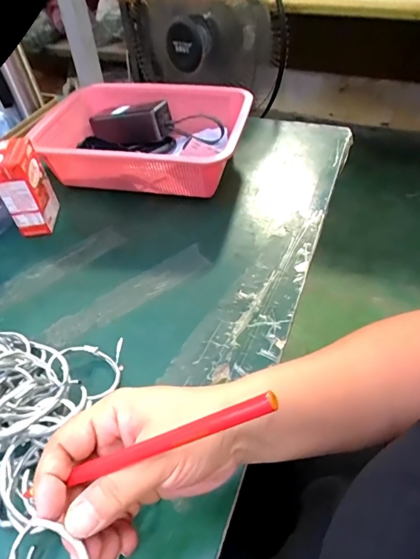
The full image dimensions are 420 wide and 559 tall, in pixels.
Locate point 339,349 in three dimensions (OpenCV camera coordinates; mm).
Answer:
(102, 55, 314)

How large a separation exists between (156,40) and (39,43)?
4.143 feet

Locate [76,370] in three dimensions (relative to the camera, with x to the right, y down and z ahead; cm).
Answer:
(-12.9, 8.9, 38.7)

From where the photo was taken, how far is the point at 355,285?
1356 mm

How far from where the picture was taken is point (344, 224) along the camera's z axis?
1.53m

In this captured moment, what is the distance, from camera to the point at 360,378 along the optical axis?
0.29 m

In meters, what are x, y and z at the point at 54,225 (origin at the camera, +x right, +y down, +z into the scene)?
(-0.212, -0.073, 0.544)

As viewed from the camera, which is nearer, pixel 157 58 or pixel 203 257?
pixel 203 257

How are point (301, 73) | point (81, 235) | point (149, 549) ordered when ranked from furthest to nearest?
1. point (301, 73)
2. point (81, 235)
3. point (149, 549)

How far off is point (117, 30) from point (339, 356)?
5.613 ft

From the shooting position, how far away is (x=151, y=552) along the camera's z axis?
28.7 cm

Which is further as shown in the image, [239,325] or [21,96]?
[21,96]

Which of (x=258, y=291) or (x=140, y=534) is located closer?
(x=140, y=534)

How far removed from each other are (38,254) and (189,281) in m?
0.21

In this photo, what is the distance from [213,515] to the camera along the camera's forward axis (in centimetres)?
30.2

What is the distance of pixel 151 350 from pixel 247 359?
9.7 centimetres

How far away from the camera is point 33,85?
65.7 centimetres

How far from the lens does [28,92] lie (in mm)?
658

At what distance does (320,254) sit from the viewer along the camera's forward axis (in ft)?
4.80

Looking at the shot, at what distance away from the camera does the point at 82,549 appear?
195 millimetres

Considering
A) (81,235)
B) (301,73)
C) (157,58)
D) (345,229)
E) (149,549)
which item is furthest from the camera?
(301,73)

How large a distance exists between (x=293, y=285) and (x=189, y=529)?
10.16 inches

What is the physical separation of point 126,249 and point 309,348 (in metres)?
0.97
